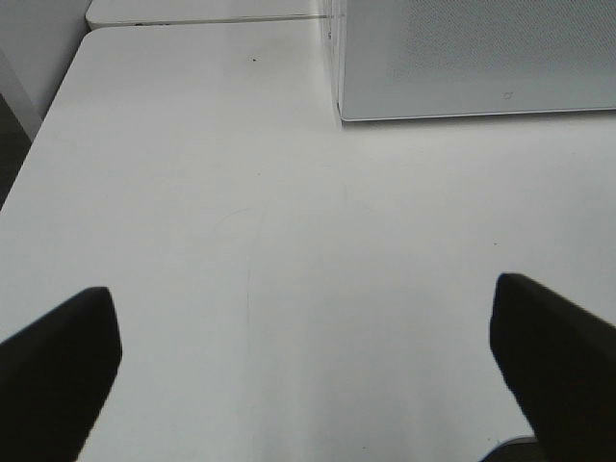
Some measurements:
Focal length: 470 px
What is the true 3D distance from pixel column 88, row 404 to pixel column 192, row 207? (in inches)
15.0 in
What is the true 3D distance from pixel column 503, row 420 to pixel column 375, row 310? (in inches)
4.7 in
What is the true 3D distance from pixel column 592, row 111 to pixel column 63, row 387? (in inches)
23.9 in
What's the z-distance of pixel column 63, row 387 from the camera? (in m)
0.096 m
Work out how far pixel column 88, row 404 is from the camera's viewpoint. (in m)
0.106 m
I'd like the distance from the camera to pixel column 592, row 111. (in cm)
54.9 cm
